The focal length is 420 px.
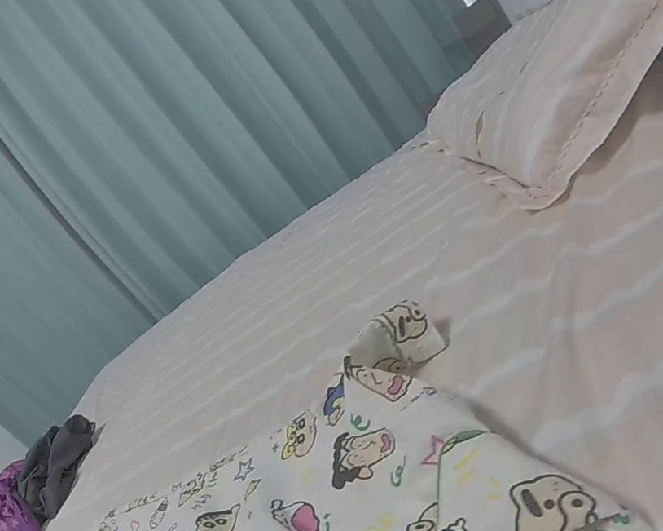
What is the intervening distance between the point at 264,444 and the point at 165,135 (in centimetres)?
151.4

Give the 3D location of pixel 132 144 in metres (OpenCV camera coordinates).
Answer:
(-0.793, -0.492, 1.618)

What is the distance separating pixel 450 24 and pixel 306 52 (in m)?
0.54

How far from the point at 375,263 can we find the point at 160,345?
0.84m

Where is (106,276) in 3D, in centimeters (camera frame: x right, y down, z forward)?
(-101.8, 2.8, 181.4)

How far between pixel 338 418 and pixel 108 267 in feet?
5.91

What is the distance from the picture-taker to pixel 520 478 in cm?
16.8

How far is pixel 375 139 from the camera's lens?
159.2 centimetres

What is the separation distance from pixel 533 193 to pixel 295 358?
1.130 feet

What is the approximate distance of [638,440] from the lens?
0.17 meters

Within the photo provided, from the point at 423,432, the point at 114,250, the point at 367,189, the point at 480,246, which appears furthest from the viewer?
the point at 114,250

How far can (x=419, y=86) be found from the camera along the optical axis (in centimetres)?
155.8

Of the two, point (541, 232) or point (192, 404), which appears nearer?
point (541, 232)

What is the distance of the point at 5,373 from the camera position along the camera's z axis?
2036 mm

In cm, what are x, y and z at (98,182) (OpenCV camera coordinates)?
(-97.2, -36.6, 167.8)

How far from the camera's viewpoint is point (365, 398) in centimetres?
28.8

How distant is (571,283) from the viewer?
300mm

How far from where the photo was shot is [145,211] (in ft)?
5.64

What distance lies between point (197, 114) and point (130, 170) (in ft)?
1.20

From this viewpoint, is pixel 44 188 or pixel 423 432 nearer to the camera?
pixel 423 432

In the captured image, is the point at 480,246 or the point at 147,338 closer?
the point at 480,246

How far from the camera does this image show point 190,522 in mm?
360

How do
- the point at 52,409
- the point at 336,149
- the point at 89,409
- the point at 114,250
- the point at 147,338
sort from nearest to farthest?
the point at 89,409
the point at 147,338
the point at 336,149
the point at 114,250
the point at 52,409
